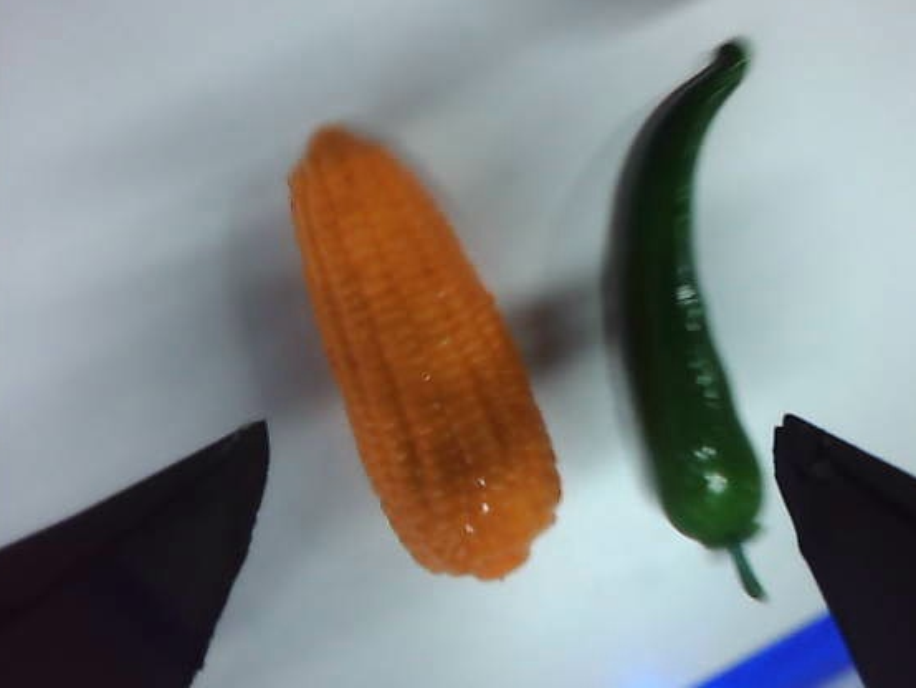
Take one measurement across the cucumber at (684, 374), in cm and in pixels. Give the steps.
Physical size ≈ 14.2 cm
Opposite edges: (675, 90), (690, 538)
Size in pixels = √((690 − 675)² + (538 − 90)²) = 448 px
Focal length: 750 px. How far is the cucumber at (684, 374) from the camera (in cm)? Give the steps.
Depth = focal length × physical size ÷ size in pixels = 750 × 14.2 ÷ 448 = 23.8 cm
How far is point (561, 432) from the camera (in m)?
0.248
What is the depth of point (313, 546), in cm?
24.1
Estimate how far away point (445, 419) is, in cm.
18.5
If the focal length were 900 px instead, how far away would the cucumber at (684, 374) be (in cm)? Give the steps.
Depth = focal length × physical size ÷ size in pixels = 900 × 14.2 ÷ 448 = 28.5 cm
